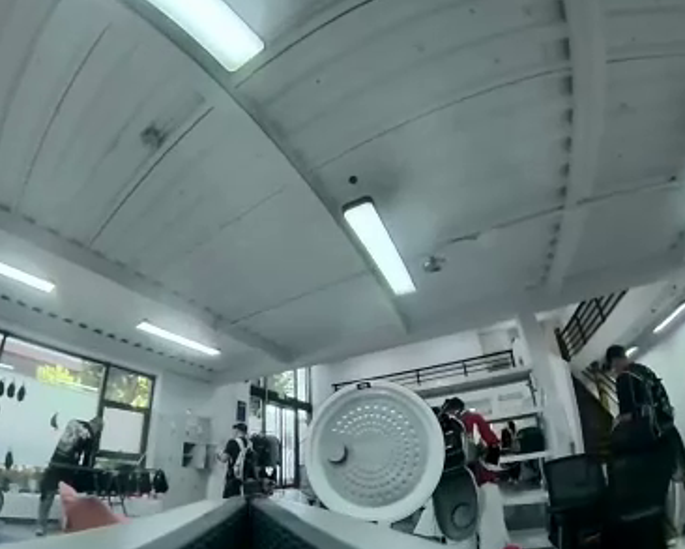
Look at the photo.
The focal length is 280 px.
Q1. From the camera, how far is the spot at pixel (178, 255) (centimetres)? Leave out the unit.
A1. 235.1

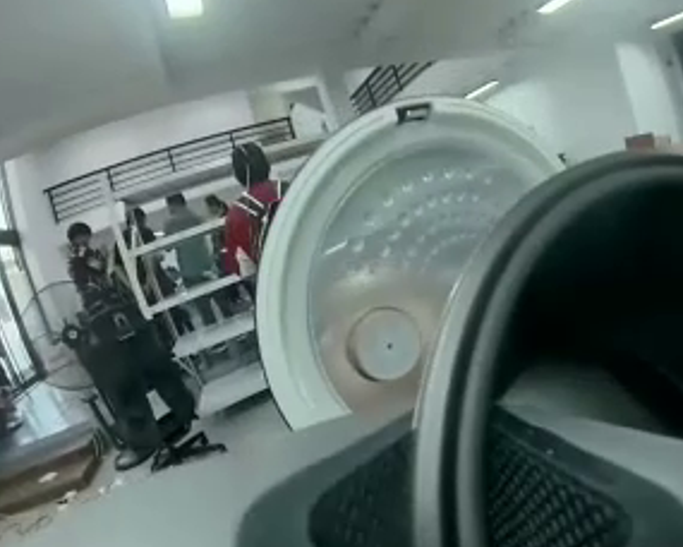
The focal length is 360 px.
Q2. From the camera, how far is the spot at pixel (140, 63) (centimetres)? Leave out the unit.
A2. 254.7

